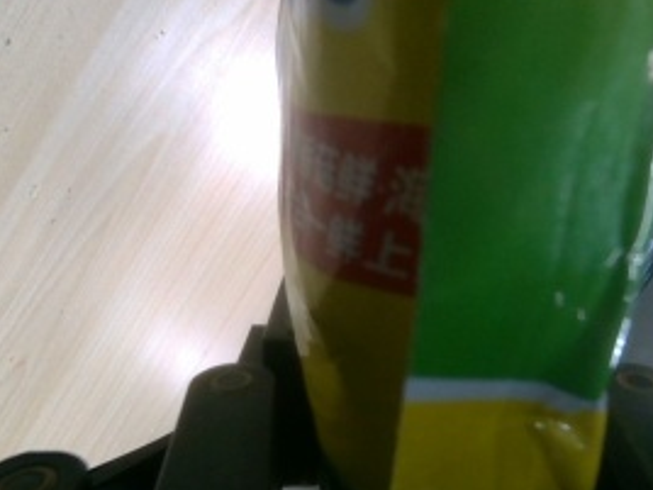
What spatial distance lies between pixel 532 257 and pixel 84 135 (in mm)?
235

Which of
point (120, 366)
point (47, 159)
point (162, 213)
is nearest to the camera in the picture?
point (47, 159)

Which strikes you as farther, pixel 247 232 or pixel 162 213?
pixel 247 232

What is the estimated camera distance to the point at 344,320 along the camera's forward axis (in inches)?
2.35

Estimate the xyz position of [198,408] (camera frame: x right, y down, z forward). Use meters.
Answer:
(-0.017, 0.022, 0.072)

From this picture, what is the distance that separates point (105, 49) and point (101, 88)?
17mm

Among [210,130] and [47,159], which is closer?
[47,159]

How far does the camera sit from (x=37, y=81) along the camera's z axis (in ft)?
0.681

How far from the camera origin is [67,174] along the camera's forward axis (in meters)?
0.246

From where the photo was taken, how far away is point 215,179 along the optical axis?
0.352m

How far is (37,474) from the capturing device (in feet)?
0.210

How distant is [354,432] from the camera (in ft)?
0.212

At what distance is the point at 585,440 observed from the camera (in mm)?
59

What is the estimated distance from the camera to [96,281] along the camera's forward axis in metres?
0.310

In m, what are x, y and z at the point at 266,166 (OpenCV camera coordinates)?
(-0.044, -0.058, 0.402)

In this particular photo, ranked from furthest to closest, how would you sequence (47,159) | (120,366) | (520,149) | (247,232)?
(247,232), (120,366), (47,159), (520,149)

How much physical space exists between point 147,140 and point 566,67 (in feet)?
0.852

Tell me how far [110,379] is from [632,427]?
1.259 feet

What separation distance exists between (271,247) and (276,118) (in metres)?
0.158

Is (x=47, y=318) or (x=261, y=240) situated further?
(x=261, y=240)

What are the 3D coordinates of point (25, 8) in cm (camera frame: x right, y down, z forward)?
(-10.3, -8.1, 18.9)

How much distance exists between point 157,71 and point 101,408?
0.267 meters

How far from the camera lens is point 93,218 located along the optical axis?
0.907 feet
